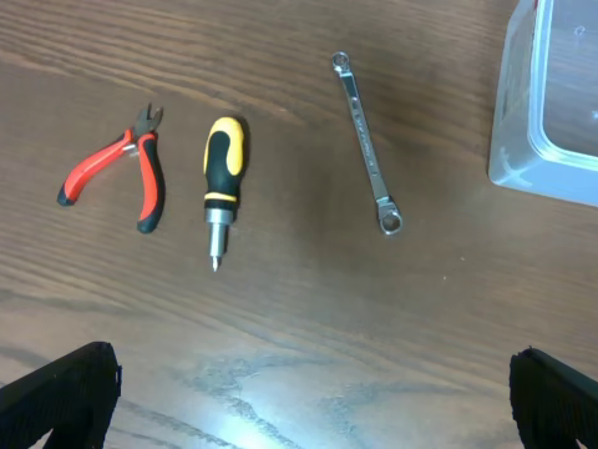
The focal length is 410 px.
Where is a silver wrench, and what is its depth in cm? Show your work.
Pixel: (365, 140)
Edge pixels: (341, 51), (394, 233)
Size in the image = sqrt((394 - 341)^2 + (233 - 51)^2) = 190 px
Physical size: about 16.5 cm
Distance = focal length * physical size / size in the image = 410 * 16.5 / 190 = 35.6 cm
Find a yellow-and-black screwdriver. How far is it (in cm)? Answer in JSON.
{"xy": [222, 168], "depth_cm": 31.1}
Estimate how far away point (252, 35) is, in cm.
36.3
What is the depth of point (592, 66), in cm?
35.4
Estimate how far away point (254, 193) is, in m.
0.334
